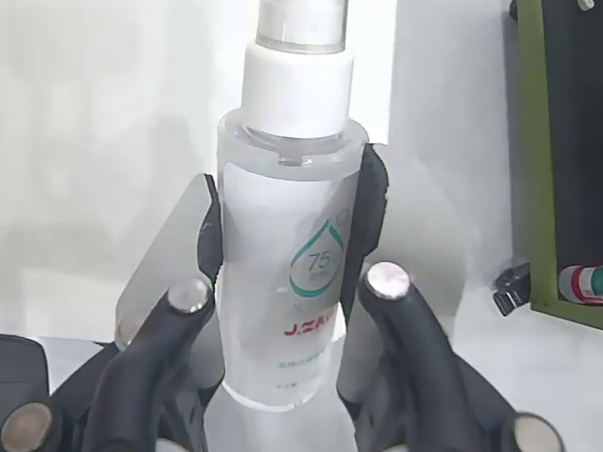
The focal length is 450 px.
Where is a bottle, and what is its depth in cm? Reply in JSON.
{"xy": [290, 149], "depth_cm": 10.7}
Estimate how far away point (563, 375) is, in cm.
88.7
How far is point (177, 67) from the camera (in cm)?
25.3
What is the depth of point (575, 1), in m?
0.83
